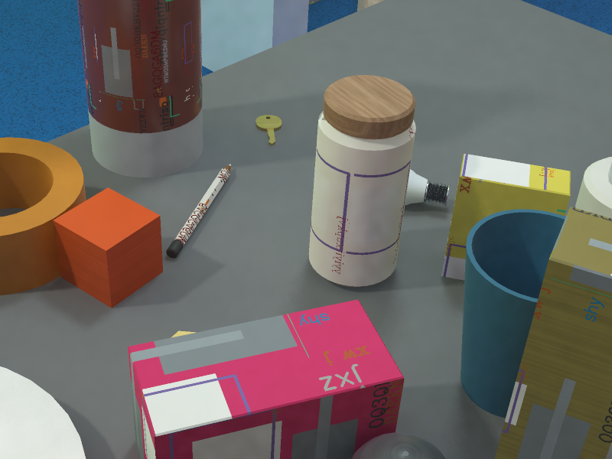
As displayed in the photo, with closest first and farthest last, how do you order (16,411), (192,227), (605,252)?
(605,252) → (16,411) → (192,227)

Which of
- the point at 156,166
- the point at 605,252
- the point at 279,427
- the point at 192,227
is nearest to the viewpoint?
the point at 605,252

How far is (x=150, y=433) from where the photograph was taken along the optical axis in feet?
1.480

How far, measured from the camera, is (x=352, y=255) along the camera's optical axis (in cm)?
61.5

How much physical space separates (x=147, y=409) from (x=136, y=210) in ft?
0.640

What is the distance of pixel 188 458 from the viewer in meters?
0.456

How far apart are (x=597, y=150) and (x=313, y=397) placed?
43.7cm

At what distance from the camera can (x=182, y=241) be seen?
659 millimetres

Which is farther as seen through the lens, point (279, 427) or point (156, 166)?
point (156, 166)

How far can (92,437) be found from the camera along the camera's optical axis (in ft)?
1.730

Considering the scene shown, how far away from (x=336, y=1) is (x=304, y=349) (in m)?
2.241

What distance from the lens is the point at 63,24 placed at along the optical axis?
2417 millimetres

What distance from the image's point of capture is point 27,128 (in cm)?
202.1

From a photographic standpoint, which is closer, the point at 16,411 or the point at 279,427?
the point at 279,427

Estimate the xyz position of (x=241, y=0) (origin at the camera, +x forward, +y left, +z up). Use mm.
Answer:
(2074, 141, 501)

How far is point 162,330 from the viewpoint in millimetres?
598

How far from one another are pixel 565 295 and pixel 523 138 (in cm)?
44.6

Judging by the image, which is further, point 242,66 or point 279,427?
point 242,66

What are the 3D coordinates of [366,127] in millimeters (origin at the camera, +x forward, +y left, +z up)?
(559, -35, 60)

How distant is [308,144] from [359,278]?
0.186 metres

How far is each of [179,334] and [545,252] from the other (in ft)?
0.734

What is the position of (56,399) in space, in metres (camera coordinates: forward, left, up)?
(0.548, 0.144, -0.098)

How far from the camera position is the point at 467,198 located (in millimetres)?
610
